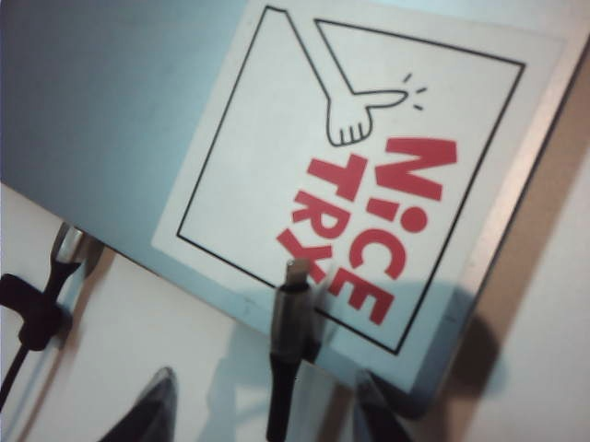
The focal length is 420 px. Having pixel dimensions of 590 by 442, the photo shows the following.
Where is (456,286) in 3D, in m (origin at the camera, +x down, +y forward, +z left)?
(0.015, 0.100, -0.037)

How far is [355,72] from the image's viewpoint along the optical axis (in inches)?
4.58

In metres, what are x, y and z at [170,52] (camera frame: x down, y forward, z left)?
(-0.058, 0.144, 0.046)

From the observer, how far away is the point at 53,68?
0.168 metres

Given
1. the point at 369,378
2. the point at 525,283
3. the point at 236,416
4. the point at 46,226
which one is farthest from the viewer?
the point at 46,226

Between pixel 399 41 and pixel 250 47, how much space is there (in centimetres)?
4.7

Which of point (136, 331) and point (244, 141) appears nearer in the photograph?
point (244, 141)

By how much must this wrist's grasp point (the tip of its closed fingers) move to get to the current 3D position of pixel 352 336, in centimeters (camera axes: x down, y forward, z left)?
(-0.8, 1.3, -2.2)

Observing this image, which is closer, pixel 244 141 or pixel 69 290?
pixel 244 141

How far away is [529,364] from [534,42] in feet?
0.262

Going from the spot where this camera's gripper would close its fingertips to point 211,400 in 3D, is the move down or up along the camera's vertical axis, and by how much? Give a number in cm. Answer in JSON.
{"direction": "down", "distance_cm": 2.4}

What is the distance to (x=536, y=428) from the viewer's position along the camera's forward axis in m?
0.106

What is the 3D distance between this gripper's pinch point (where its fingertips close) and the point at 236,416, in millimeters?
55

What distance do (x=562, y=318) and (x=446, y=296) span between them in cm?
3.3

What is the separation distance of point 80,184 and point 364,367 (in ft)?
0.393

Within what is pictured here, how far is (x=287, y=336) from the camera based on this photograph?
10.5cm

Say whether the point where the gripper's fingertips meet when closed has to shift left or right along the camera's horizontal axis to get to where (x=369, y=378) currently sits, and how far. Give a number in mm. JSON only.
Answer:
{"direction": "right", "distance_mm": 24}

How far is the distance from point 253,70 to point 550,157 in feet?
0.290

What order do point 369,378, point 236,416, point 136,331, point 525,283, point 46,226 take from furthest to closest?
point 46,226, point 136,331, point 236,416, point 525,283, point 369,378

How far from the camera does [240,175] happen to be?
0.127 meters

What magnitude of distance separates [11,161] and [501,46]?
7.18 inches

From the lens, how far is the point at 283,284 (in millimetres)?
117

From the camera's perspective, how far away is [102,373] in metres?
0.166

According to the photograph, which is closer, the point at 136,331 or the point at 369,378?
the point at 369,378

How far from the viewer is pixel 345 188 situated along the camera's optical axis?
0.113 m

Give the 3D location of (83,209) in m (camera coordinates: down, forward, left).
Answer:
(-0.005, 0.152, 0.079)

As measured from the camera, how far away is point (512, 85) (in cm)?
10.0
